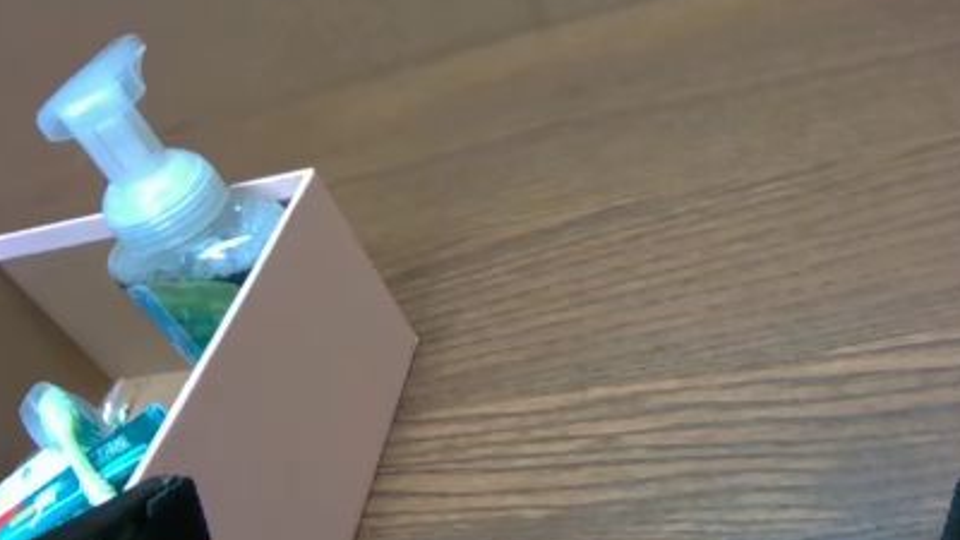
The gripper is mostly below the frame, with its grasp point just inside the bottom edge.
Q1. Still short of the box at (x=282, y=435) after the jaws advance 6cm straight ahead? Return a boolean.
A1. True

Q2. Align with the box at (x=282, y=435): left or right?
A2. I'd say left.

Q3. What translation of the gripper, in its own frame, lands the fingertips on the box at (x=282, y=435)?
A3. Move 9.6cm left, 10.0cm down and 14.0cm forward.

